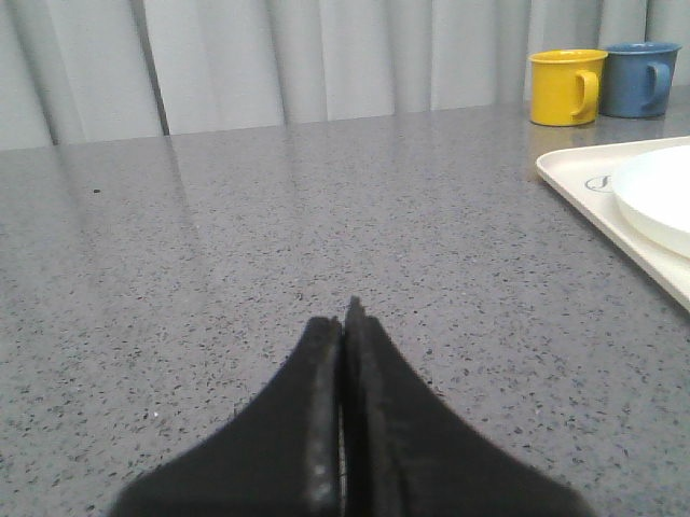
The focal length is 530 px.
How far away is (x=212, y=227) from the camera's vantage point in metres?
0.403

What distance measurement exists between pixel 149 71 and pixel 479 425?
25.17 inches

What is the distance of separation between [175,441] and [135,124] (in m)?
0.577

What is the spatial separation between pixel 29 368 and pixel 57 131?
1.780 ft

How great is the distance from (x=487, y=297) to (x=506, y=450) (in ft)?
0.336

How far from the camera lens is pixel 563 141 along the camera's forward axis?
1.712 ft

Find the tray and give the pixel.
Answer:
(604, 210)

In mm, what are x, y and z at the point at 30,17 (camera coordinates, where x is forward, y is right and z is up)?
(646, -383, 264)

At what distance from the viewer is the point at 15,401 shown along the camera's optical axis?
0.239 metres

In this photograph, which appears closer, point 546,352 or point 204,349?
point 546,352

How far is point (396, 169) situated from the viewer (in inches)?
19.39

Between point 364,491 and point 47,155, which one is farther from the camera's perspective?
point 47,155

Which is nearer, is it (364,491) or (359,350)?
(364,491)

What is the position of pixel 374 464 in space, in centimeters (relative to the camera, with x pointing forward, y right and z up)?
(7.4, 0.4, -3.2)

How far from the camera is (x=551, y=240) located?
334mm

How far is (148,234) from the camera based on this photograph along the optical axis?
404 mm

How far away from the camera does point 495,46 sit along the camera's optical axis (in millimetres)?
678

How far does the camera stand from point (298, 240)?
367mm
